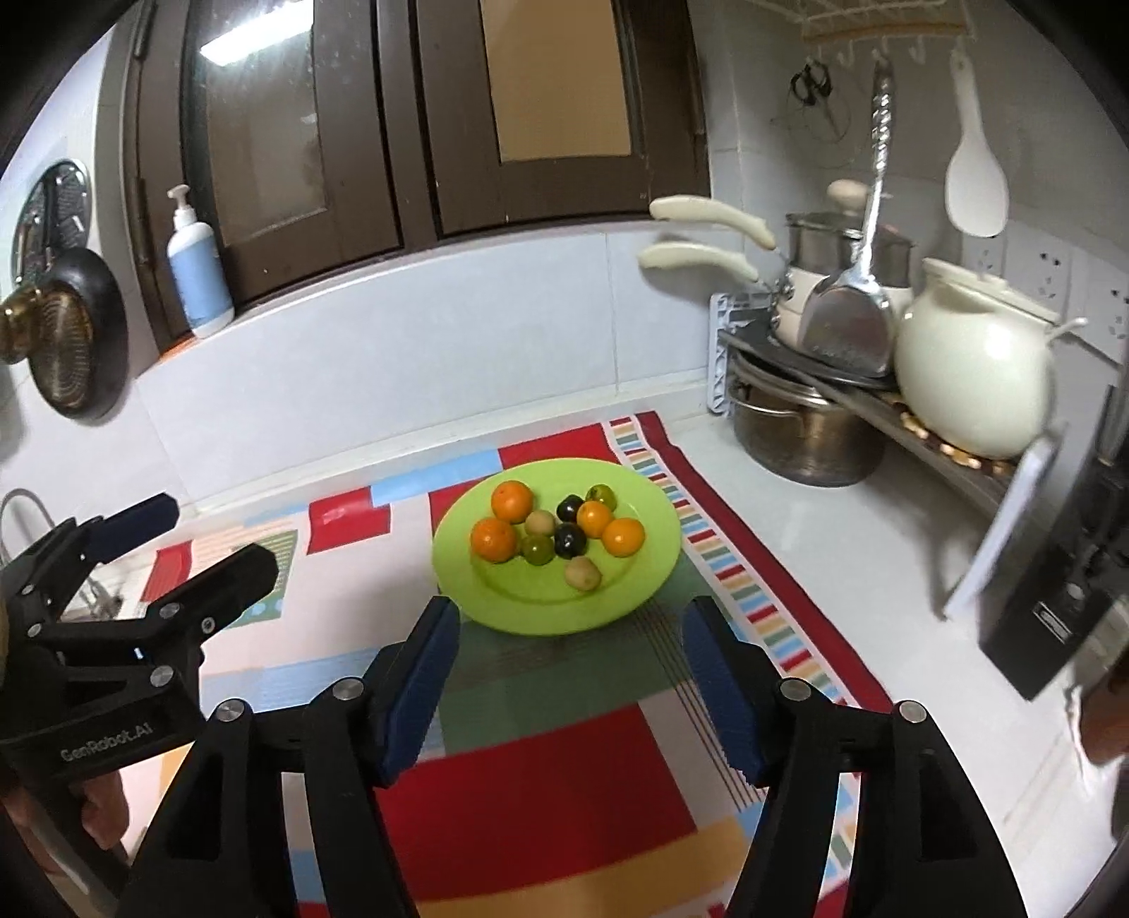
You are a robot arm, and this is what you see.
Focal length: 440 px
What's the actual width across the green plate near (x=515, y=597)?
Just about 21.4cm.
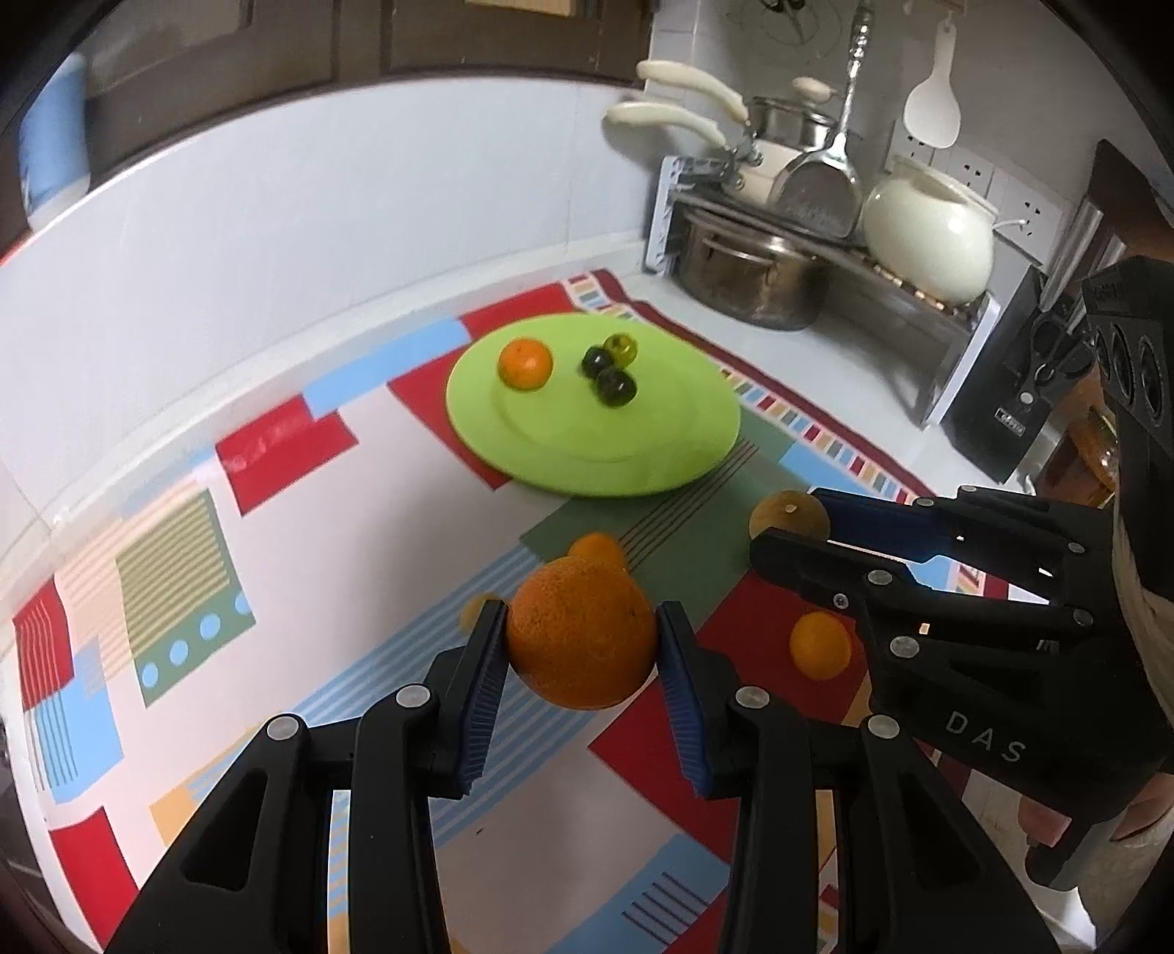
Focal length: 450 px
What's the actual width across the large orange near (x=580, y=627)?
Just about 3.6cm.
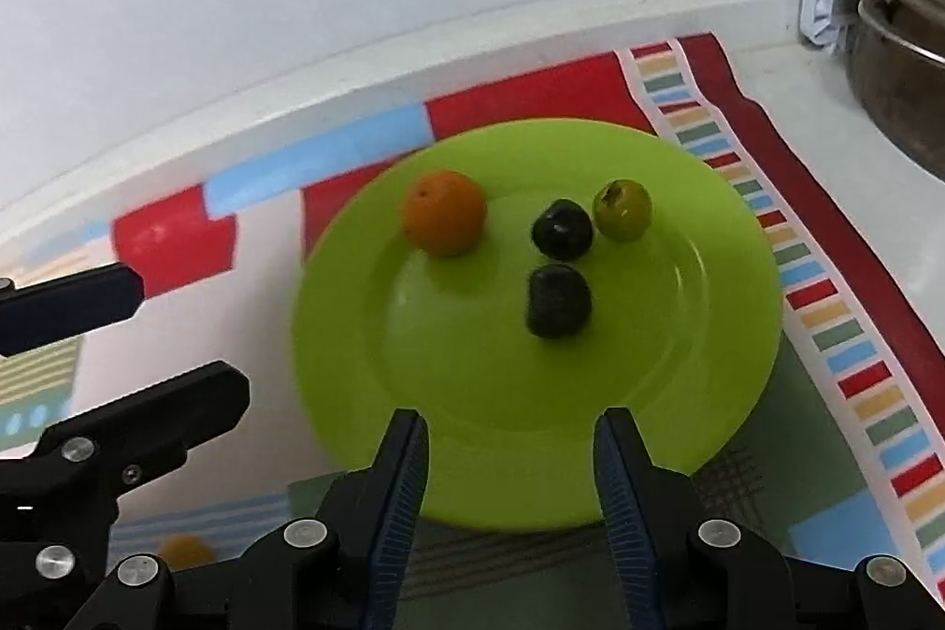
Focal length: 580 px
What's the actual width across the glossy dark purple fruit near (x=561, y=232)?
Just about 2.7cm.
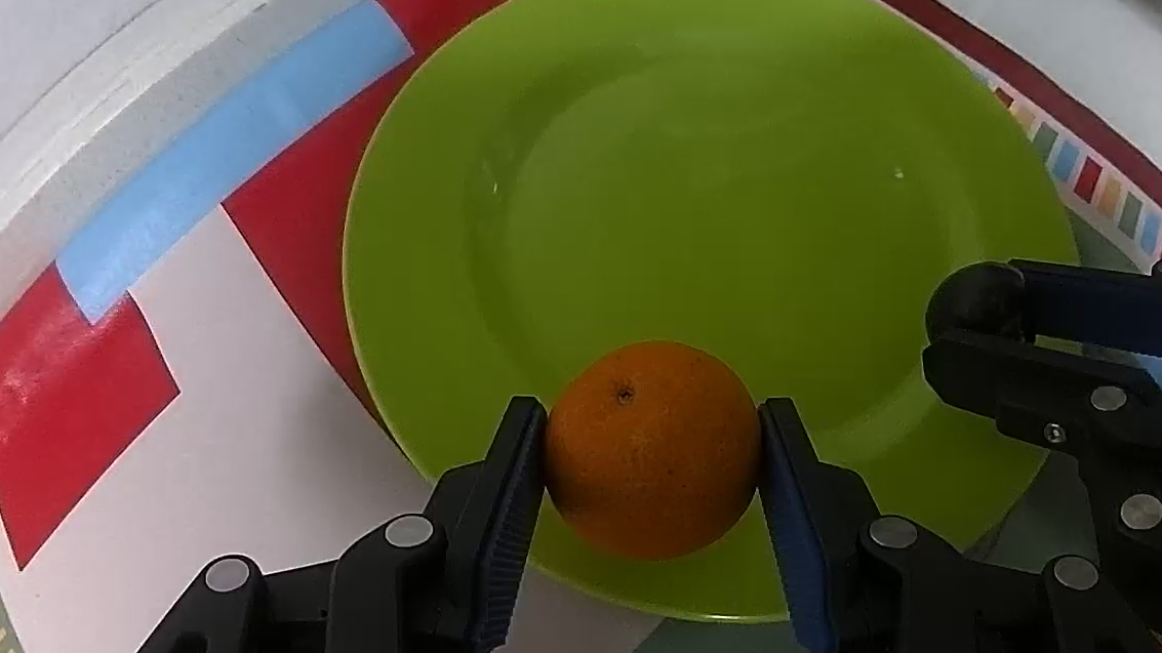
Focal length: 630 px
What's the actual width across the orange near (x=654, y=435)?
Just about 3.7cm.
